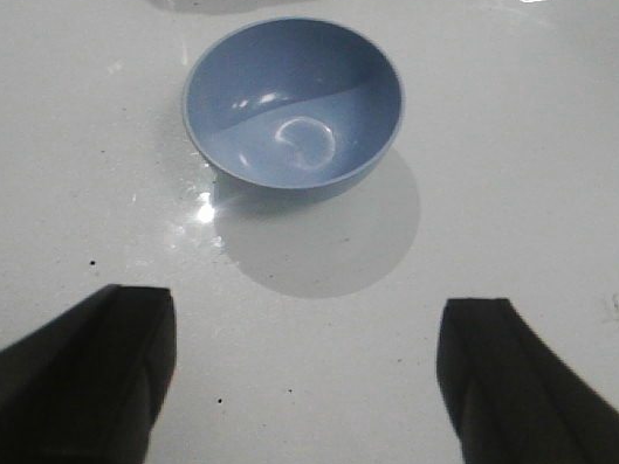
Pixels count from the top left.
depth diff point (396, 28) - point (68, 289) (mm): 105
point (253, 48) depth estimate (mm): 384
nearest pick (point (148, 131), point (57, 419)): point (57, 419)
